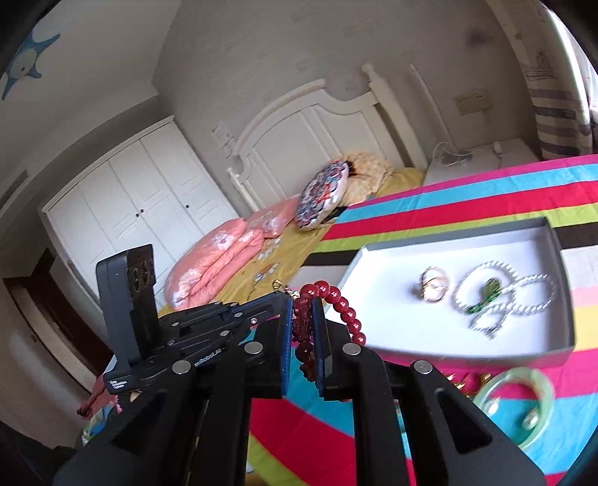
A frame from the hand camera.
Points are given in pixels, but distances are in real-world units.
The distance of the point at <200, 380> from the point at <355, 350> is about 57 millimetres.
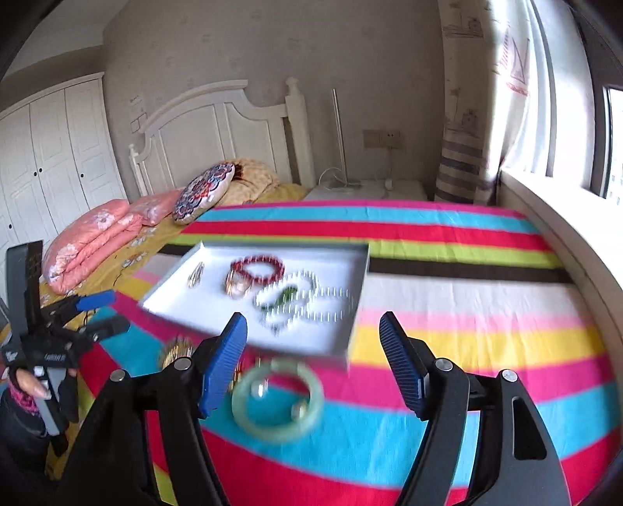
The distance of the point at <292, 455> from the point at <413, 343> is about 140 millimetres.
